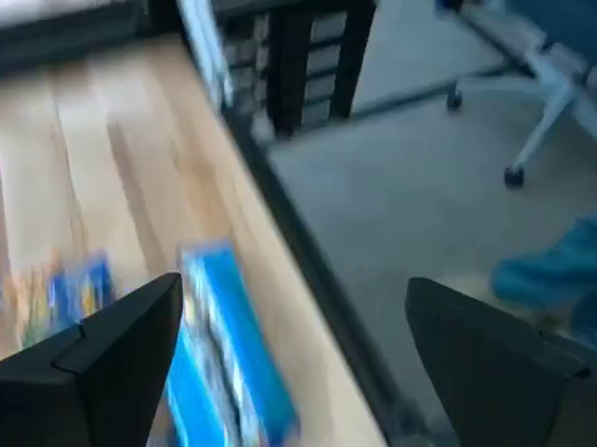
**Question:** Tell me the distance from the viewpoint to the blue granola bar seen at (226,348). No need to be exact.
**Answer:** ~9 inches

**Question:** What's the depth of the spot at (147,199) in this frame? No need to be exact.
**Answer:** ~12 inches

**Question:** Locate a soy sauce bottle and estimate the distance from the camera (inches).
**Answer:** This photo doesn't show any soy sauce bottle.

